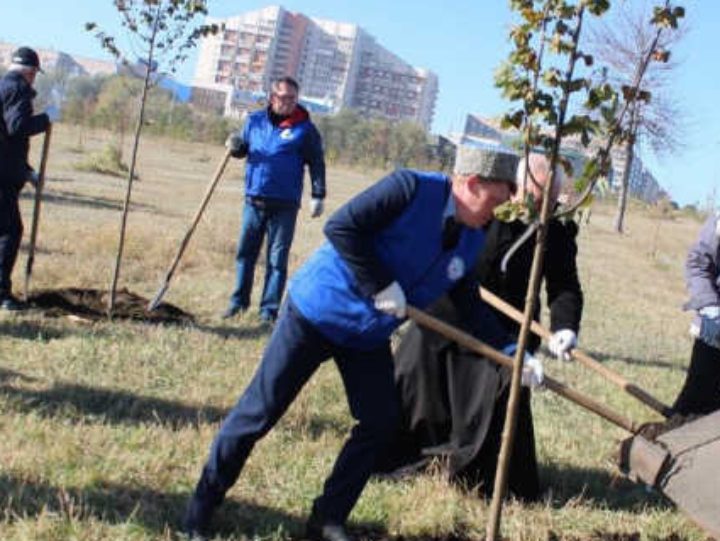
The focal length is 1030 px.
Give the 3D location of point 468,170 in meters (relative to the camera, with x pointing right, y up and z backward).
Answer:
(0.41, 0.38, -3.84)

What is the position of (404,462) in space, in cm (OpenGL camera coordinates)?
(24, -102, -546)

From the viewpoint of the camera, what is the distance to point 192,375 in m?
6.82

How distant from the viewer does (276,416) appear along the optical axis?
4.18 meters

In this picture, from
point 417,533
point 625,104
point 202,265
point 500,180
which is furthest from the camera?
point 202,265

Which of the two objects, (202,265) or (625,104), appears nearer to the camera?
(625,104)

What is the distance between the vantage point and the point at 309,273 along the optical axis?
4127 mm

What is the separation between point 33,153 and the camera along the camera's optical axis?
30.2 meters

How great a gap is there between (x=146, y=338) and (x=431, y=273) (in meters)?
4.09

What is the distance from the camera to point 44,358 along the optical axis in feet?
22.2

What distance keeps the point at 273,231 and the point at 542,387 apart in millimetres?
5194

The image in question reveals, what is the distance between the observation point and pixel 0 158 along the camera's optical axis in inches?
313

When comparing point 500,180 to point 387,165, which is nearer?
point 500,180

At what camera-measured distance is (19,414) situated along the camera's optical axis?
5485 mm

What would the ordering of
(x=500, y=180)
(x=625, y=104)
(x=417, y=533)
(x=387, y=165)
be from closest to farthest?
1. (x=625, y=104)
2. (x=500, y=180)
3. (x=417, y=533)
4. (x=387, y=165)

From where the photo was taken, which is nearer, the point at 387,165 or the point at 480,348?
the point at 480,348

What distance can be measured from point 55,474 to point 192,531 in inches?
33.8

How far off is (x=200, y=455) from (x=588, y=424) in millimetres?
2883

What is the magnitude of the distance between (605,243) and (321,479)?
26063 mm

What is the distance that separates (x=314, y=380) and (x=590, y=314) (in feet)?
21.6

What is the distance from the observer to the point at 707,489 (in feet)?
12.0

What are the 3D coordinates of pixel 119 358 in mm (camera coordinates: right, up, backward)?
(-1575, -581, -6975)

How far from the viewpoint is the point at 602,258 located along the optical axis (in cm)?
2371
